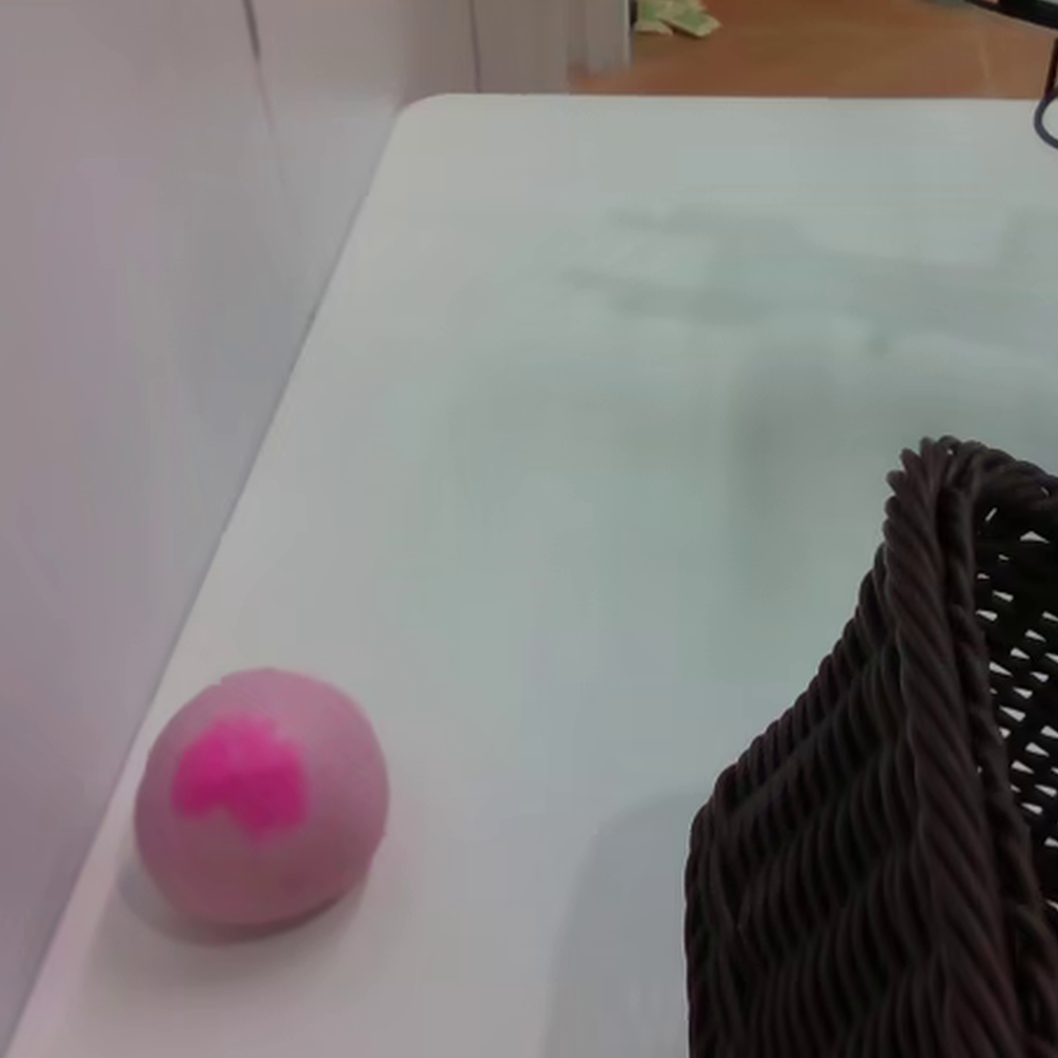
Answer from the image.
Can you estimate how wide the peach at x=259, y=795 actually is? About 61 mm
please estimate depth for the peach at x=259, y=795 About 353 mm
